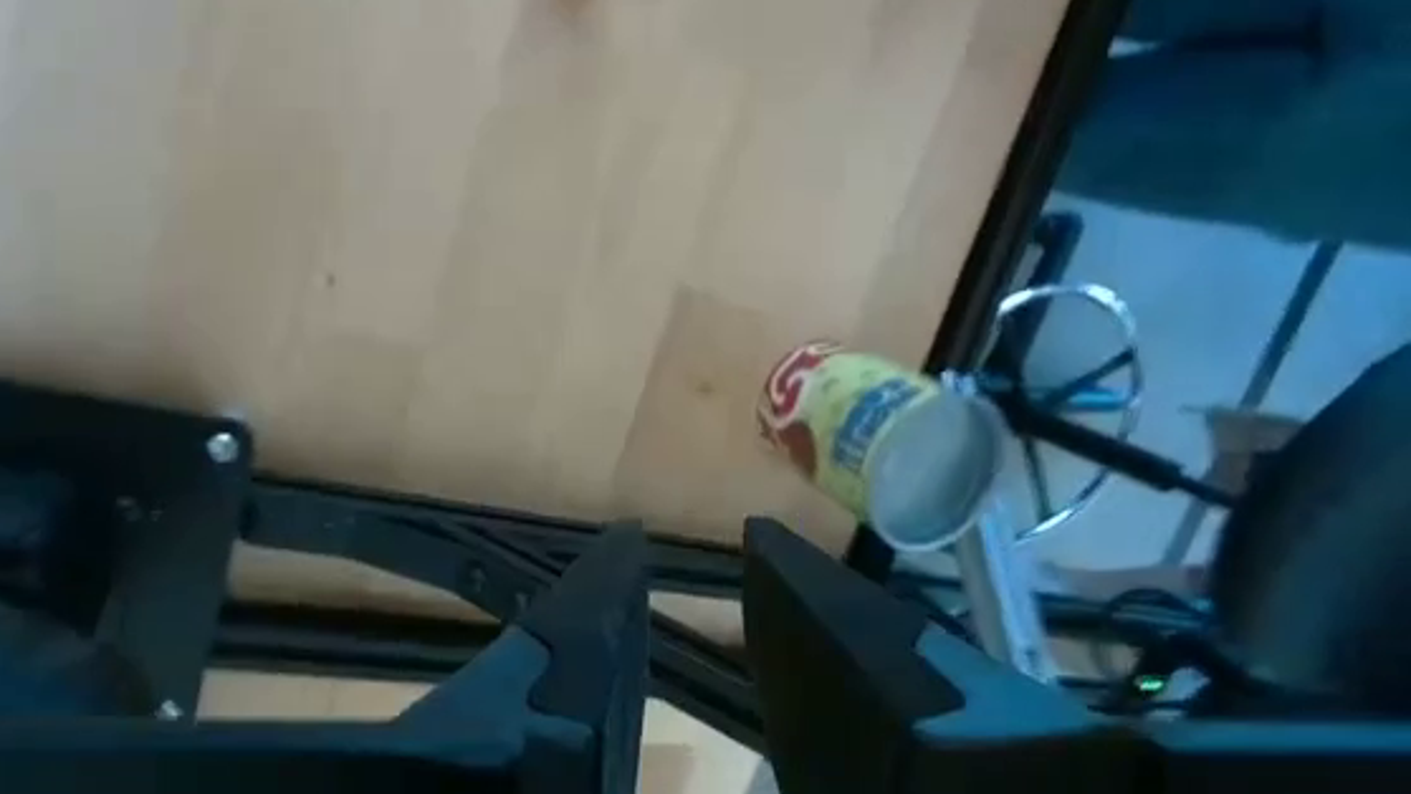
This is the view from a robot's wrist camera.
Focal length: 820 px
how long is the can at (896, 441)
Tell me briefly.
The length of the can at (896, 441) is about 3.9 in.
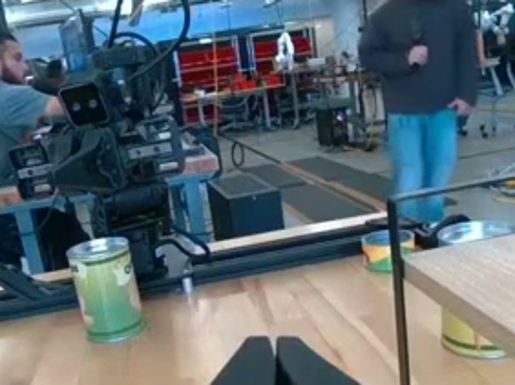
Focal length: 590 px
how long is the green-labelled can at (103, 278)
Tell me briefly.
The length of the green-labelled can at (103, 278) is about 4.4 in.
